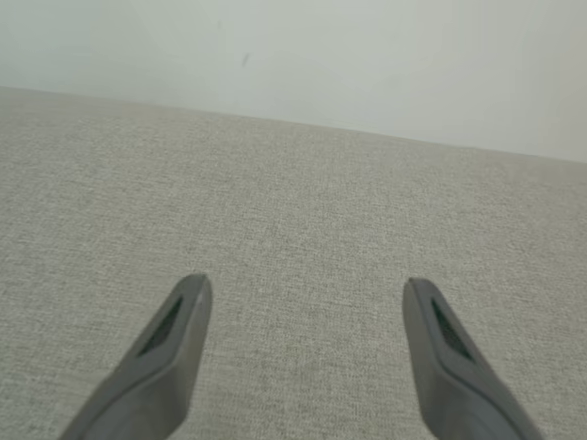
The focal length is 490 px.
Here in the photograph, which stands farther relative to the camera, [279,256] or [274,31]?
[274,31]

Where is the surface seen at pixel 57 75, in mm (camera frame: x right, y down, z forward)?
(-299, -183, 630)

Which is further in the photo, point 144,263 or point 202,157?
point 202,157

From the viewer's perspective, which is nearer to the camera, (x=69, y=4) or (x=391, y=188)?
(x=391, y=188)

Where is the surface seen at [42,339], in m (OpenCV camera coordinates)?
(-0.096, 0.046, 0.191)

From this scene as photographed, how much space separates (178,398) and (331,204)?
217 mm

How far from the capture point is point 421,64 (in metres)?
0.583

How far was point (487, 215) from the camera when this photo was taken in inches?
12.14

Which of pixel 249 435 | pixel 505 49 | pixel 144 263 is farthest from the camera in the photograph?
pixel 505 49

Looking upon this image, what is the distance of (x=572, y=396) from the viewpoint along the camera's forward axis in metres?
0.199

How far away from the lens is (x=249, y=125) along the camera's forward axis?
0.395 m

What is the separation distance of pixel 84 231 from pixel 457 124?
1.652ft

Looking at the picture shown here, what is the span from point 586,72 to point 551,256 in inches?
16.06

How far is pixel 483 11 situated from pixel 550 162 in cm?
23.2

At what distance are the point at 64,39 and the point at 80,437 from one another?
2.101ft

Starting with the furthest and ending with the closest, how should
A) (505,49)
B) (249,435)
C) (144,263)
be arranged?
(505,49) > (144,263) > (249,435)

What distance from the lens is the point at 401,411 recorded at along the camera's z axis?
183mm

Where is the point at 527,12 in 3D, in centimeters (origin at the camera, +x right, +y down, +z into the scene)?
(26.4, -23.5, 54.3)

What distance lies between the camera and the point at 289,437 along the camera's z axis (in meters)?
0.171

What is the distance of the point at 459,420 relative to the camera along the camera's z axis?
0.077 m

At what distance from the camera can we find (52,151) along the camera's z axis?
0.310 m

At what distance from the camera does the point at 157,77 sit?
620 mm

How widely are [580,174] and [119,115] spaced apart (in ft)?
1.238
